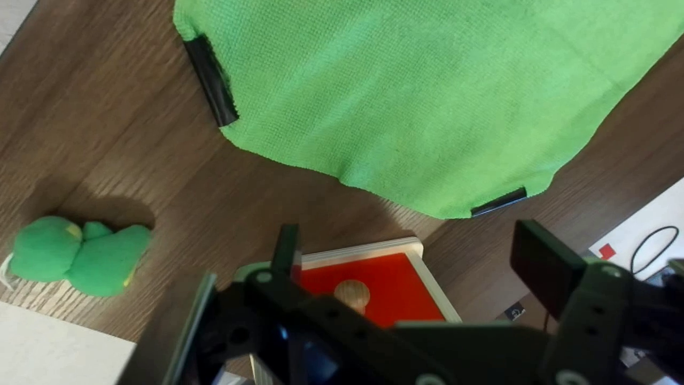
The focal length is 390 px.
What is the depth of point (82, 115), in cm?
20.7
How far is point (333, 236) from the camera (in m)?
0.296
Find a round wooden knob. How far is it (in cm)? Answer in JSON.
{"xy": [352, 293], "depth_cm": 24.7}
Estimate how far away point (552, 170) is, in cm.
30.7
